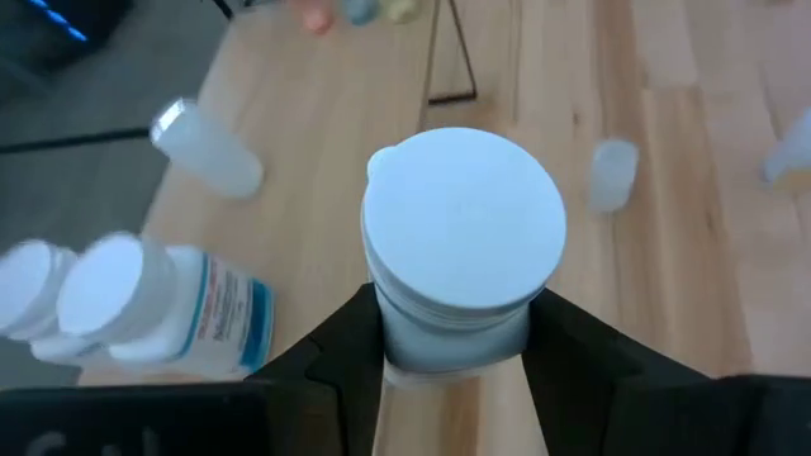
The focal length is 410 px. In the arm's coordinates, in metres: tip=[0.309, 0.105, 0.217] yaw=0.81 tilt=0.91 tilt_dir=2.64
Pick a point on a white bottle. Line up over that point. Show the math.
White bottle: pixel (156, 299)
Going straight down, the gripper lands at: (447, 303)
Error right in the image ≈ -0.110 m
Error up in the image ≈ 0.015 m
Image right, in the arm's axes = (cos(yaw), sin(yaw)) = (cos(0.81), sin(0.81)) = (0.689, 0.724)
Image up, in the arm's axes = (-sin(yaw), cos(yaw)) = (-0.724, 0.689)
Move = error right × image right + error up × image up = -0.110 × (0.689, 0.724) + 0.015 × (-0.724, 0.689) = (-0.087, -0.069) m
Goal = tip + move = (0.309, 0.105) + (-0.087, -0.069) = (0.222, 0.036) m
Distance to move = √((-0.087)² + (-0.069)²) = 0.111 m
Lined up already (within 0.02 m)? 0.111 ≥ 0.02, so no
